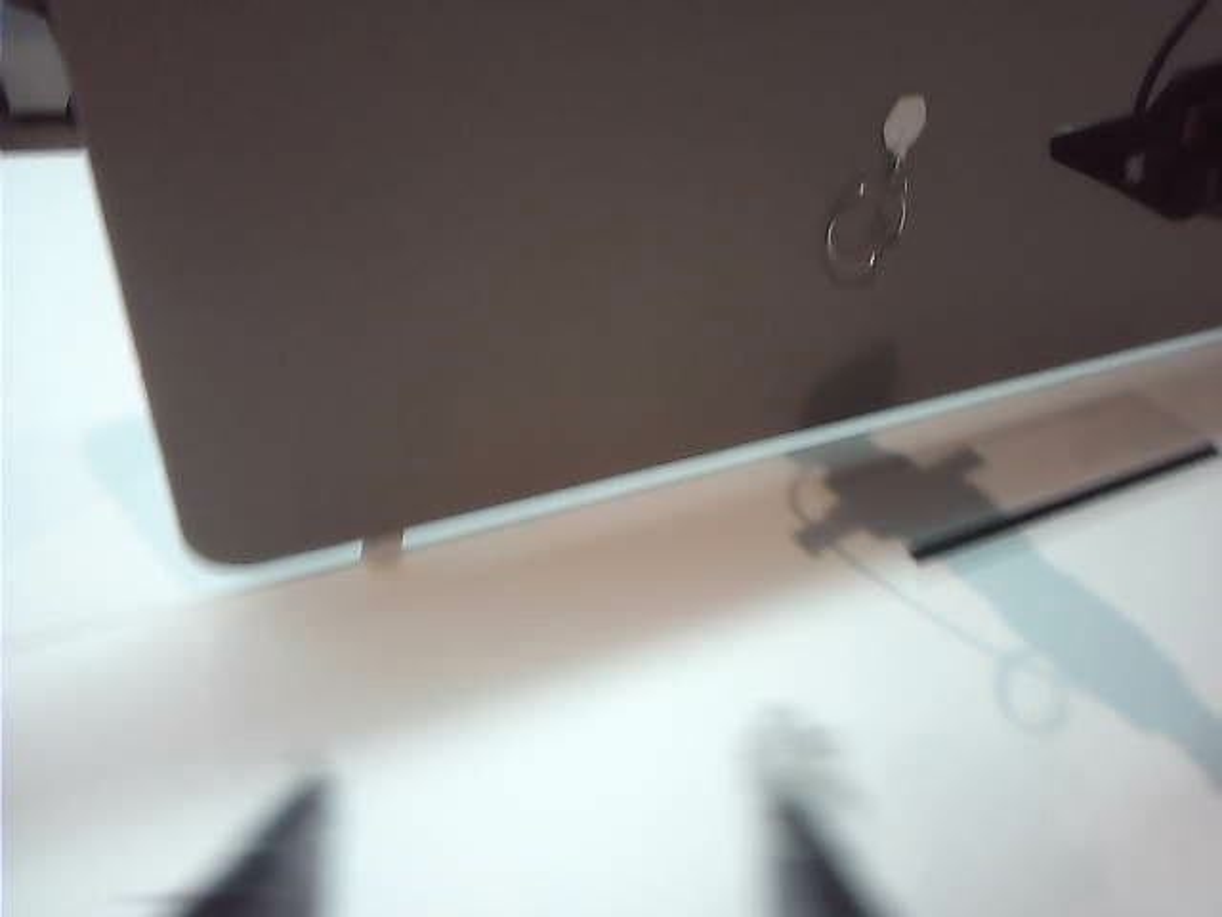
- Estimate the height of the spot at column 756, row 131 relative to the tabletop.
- ~25.1 cm.
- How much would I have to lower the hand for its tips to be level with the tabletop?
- ~28.9 cm.
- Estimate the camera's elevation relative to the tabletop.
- ~37.7 cm.
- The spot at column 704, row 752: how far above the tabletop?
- ~0.0 cm.
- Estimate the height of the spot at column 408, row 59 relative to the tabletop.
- ~28.5 cm.
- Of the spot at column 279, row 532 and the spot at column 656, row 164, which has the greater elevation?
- The spot at column 656, row 164.
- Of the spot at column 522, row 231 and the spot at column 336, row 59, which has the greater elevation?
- The spot at column 336, row 59.
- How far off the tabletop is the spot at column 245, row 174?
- ~24.3 cm.
